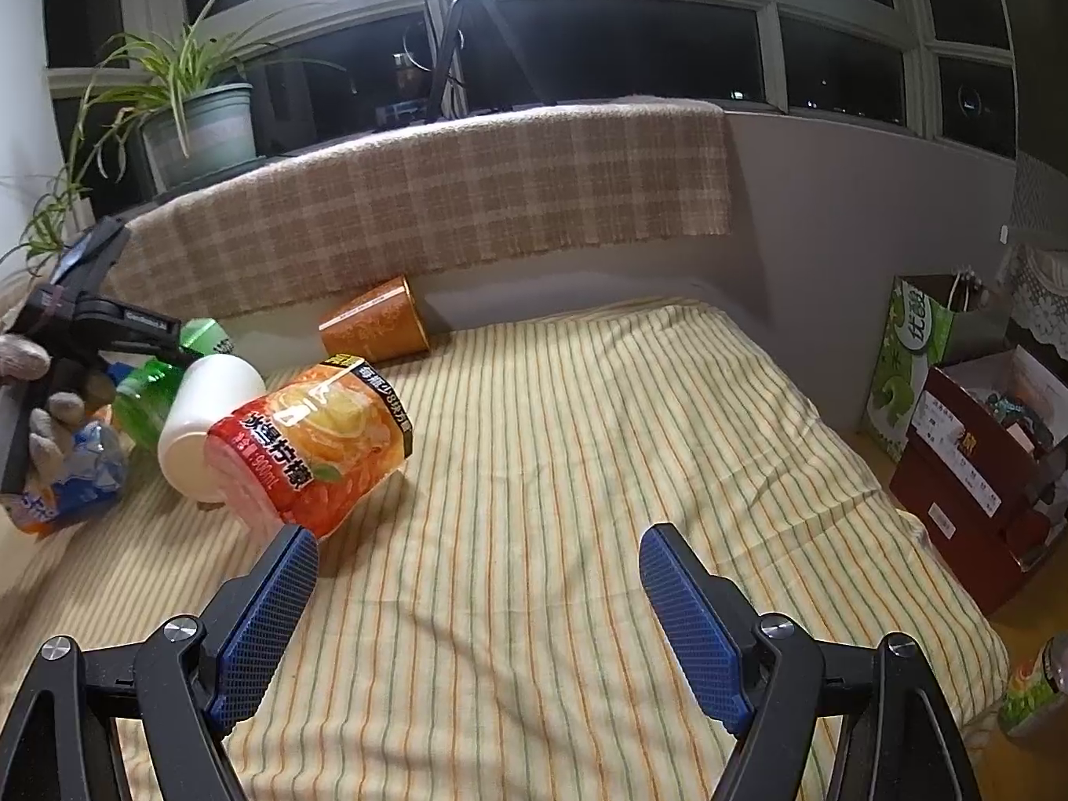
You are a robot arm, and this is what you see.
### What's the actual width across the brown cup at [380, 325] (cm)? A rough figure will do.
6 cm

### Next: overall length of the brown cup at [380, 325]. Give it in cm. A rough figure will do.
8 cm

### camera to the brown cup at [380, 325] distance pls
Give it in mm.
380 mm

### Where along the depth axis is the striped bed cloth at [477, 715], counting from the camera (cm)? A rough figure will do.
16 cm

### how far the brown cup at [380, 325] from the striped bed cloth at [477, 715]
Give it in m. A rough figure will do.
0.30 m

